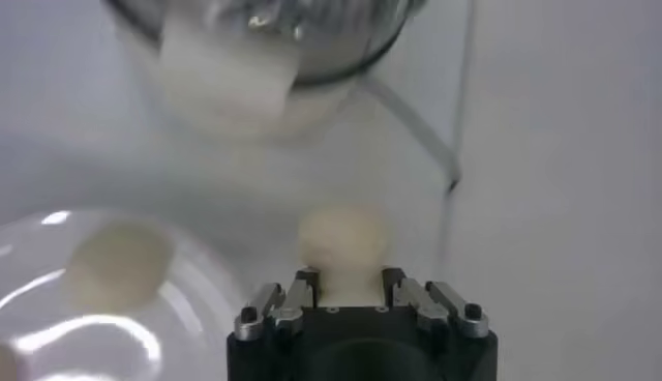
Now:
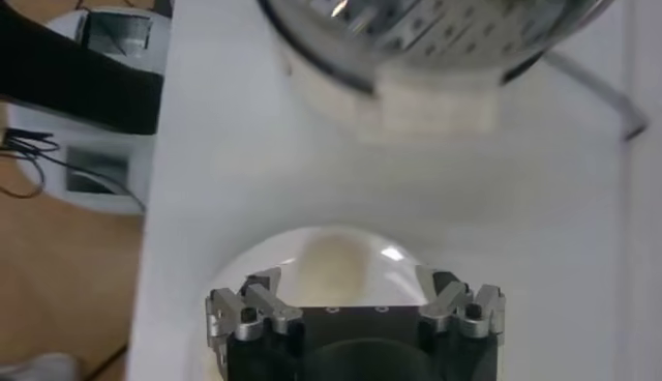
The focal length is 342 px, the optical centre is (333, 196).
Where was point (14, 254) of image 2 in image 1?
out of view
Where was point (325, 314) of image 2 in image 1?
on the gripper
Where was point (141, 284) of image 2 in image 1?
out of view
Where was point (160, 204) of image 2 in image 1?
out of view
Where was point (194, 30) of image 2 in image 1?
out of view
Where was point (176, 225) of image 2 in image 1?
out of view
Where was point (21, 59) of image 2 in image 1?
out of view
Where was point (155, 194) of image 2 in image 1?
out of view
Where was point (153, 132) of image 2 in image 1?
out of view
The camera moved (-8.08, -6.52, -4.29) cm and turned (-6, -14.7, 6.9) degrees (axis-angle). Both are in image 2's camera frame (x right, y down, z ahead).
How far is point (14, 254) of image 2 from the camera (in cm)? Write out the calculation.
Match in image 1: out of view, so can't triangulate
Depth ≈ 109.6 cm
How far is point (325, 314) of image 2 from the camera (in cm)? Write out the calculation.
Match in image 1: it moves with the camera, so can't triangulate
Depth ≈ 15.9 cm
